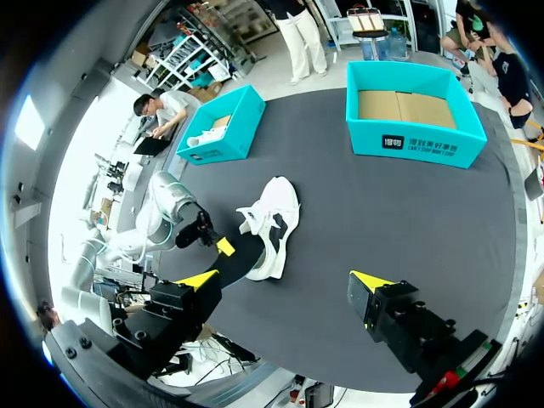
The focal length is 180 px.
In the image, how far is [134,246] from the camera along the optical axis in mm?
398

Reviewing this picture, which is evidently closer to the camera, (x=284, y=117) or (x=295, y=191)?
(x=295, y=191)

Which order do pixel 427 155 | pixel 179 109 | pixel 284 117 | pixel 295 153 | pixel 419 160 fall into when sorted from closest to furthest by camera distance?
pixel 427 155 < pixel 419 160 < pixel 295 153 < pixel 284 117 < pixel 179 109

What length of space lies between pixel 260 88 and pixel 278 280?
2657 millimetres

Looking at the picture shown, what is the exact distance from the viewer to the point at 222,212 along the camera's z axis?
0.63 metres

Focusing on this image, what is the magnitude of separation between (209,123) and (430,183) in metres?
1.03

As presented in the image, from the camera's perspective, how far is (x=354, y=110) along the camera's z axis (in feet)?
1.39

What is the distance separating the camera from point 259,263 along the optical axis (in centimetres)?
42.4

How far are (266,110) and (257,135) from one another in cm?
14.8

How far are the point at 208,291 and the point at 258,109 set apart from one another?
2.481 ft

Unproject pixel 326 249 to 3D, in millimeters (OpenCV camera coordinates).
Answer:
(104, 101, 431)

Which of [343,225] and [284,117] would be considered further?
[284,117]

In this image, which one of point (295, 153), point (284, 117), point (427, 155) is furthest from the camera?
point (284, 117)

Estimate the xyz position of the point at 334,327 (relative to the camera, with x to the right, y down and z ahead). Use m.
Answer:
(0.122, 0.294, 0.361)

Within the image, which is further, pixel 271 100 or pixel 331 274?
pixel 271 100

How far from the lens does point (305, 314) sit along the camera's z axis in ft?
1.32

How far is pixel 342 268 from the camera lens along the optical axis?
1.314 ft

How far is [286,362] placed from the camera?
37.3 centimetres

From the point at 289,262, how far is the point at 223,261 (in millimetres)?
179

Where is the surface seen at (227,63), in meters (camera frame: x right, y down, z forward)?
(-1.099, -2.763, 2.411)

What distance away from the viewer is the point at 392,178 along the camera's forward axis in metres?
0.40

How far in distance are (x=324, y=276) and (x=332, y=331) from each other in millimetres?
149

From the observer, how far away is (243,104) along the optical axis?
23.20 inches
